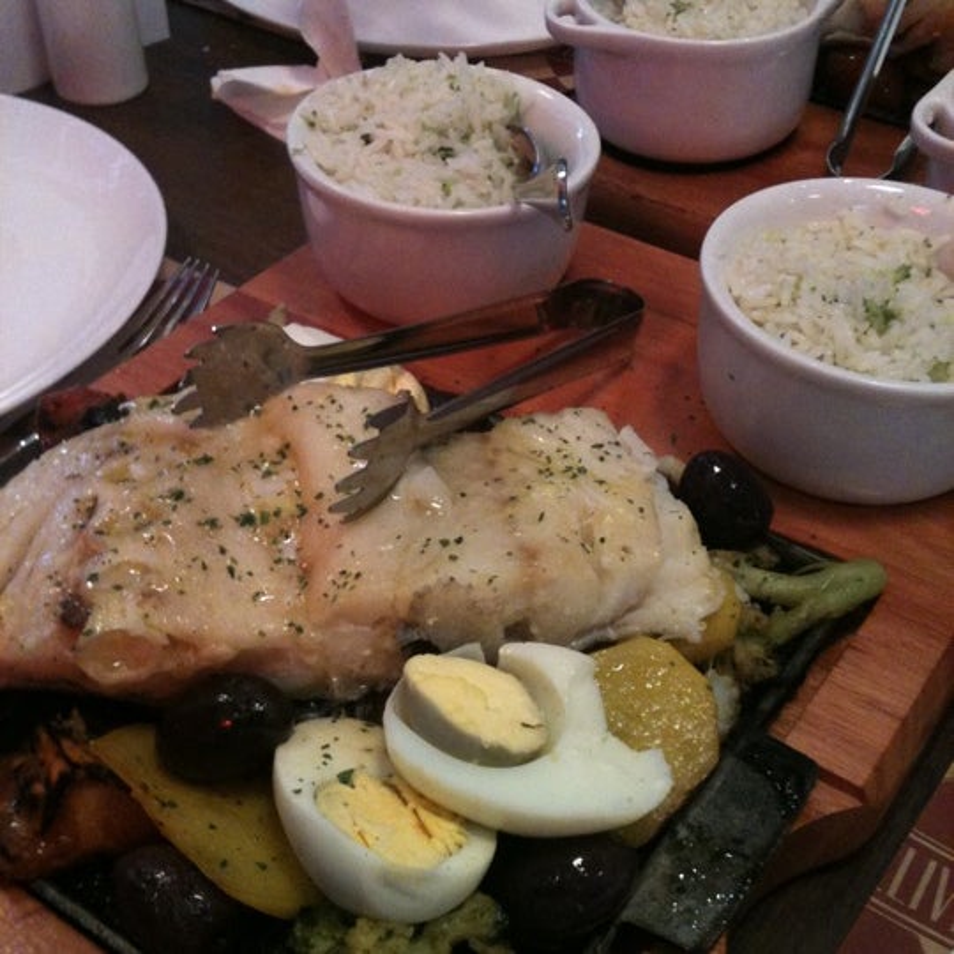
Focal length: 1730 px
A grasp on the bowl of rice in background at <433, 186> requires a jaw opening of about 11.4 centimeters.
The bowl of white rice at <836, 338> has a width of 11.6 centimeters.
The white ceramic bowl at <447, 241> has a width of 10.9 centimeters.
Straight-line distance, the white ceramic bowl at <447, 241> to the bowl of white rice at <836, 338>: 15.3 centimeters.
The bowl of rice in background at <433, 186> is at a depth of 67.5 centimeters.
